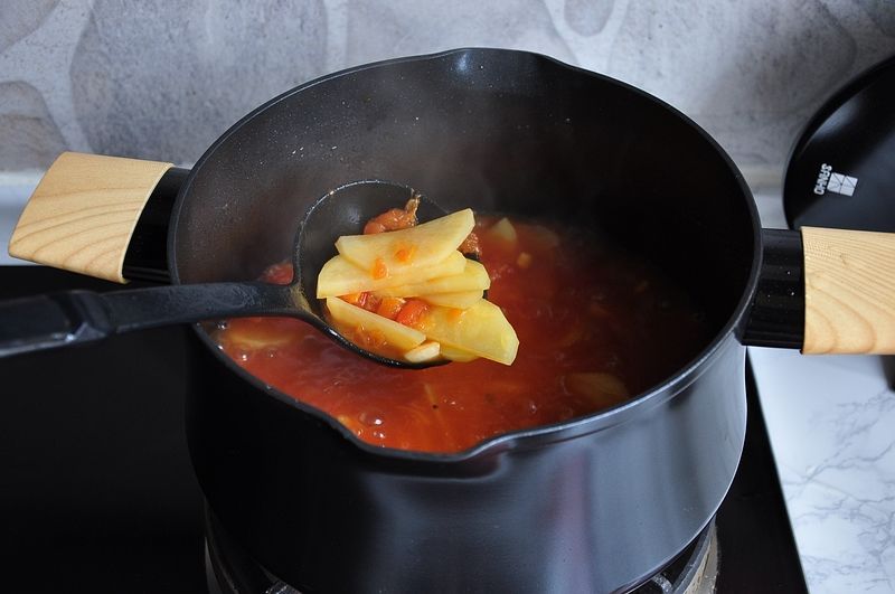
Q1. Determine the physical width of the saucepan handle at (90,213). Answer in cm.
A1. about 5.4 cm

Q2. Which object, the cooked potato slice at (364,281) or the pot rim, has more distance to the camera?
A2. the cooked potato slice

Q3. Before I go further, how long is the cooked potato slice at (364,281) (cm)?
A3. about 5.8 cm

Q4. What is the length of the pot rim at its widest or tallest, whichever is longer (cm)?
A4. about 17.4 cm

